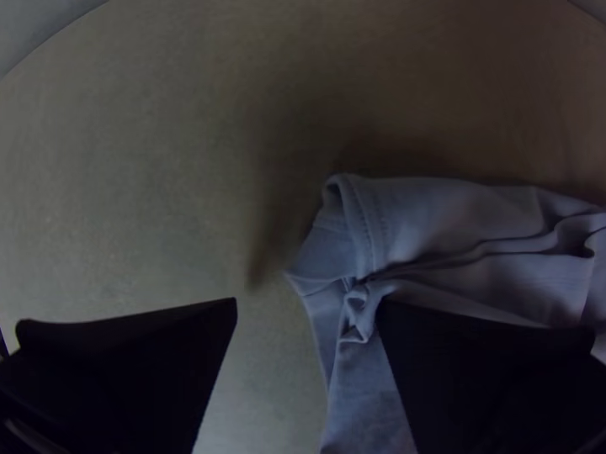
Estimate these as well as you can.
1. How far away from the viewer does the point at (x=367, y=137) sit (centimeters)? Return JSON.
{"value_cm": 11.8}
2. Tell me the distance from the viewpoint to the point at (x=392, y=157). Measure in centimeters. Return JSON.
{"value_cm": 11.8}
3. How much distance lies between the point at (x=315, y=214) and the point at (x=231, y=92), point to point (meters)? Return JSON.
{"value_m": 0.068}
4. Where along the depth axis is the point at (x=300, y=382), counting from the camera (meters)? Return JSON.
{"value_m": 0.125}
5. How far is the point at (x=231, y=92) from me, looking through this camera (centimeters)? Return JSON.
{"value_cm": 12.0}
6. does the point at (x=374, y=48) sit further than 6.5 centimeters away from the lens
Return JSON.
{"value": true}
